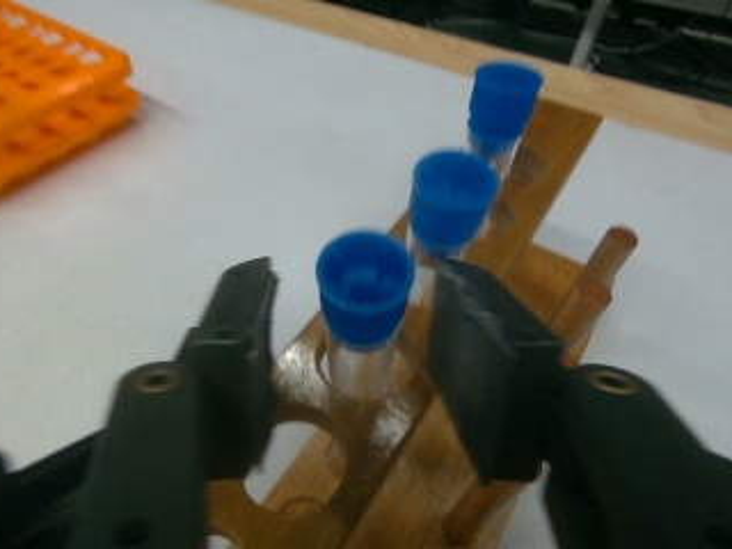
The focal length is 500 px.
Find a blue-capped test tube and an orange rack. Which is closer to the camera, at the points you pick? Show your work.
Blue-capped test tube: at (367, 268), depth ≈ 7.2 cm
Orange rack: at (35, 92), depth ≈ 27.9 cm
Comparison: 7.2 < 27.9
Closer: blue-capped test tube
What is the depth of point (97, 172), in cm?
30.7
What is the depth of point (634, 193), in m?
0.276
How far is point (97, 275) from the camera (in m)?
0.251
